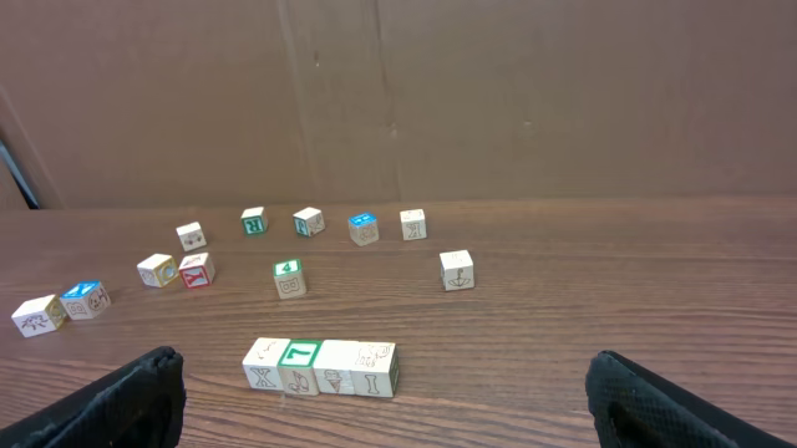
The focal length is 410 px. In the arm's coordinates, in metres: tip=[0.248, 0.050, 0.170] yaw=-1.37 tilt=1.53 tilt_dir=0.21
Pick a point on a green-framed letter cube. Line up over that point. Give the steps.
Green-framed letter cube: pixel (297, 375)
Where the gripper would land: below the image
Error right in the image: about -0.096 m
Error up in the image: about 0.154 m
Image right, in the arm's axes = (cos(yaw), sin(yaw)) = (cos(-1.37), sin(-1.37)) = (0.199, -0.980)
Image up, in the arm's axes = (-sin(yaw), cos(yaw)) = (0.980, 0.199)
Move = error right * image right + error up * image up = -0.096 * (0.199, -0.980) + 0.154 * (0.980, 0.199) = (0.132, 0.125) m
Goal = tip + move = (0.248, 0.050) + (0.132, 0.125) = (0.380, 0.175) m
Length of the move = sqrt(0.132^2 + 0.125^2) = 0.182 m
Lined up to begin with (within 0.02 m)? 0.182 >= 0.02, so no
